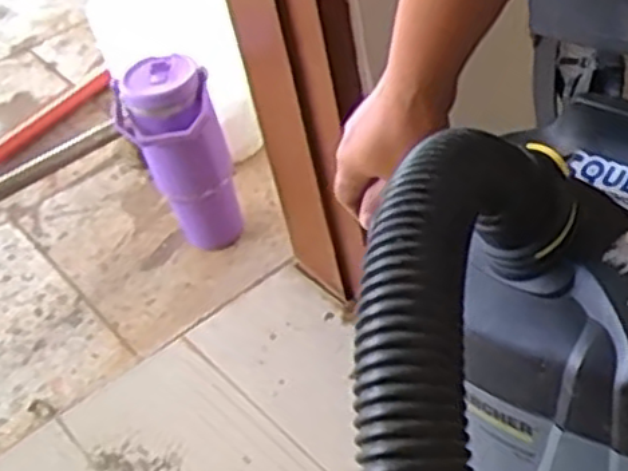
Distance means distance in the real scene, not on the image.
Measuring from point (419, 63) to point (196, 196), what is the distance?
57.1 cm

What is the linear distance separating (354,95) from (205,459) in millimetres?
378

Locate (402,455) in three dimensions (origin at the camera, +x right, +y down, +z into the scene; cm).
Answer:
(2.8, 6.9, 26.9)

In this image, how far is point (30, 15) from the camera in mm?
1620

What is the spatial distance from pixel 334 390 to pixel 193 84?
343mm

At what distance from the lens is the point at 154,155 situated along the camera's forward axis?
3.153 feet

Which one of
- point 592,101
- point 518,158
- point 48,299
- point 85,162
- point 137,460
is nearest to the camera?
point 518,158

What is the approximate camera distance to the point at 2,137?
132.7 cm

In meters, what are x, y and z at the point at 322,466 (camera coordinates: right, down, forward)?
(0.009, 0.215, 0.813)

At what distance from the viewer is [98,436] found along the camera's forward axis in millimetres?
887

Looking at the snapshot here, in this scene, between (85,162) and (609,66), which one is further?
(85,162)

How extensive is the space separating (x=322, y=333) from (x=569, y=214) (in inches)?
21.39

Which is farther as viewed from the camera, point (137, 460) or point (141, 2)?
point (141, 2)

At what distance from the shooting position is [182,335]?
0.97 meters

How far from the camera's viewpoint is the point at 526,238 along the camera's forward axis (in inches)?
16.34

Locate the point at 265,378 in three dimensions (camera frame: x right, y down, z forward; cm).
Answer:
(-4.8, 14.8, 91.2)

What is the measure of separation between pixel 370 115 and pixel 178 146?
0.47 metres

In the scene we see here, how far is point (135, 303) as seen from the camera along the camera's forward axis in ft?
3.41

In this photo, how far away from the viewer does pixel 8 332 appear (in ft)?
3.37

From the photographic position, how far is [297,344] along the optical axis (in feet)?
3.08

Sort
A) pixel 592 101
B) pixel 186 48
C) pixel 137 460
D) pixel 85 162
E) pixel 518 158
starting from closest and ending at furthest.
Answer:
pixel 518 158 < pixel 592 101 < pixel 137 460 < pixel 85 162 < pixel 186 48

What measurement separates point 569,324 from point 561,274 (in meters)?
0.03
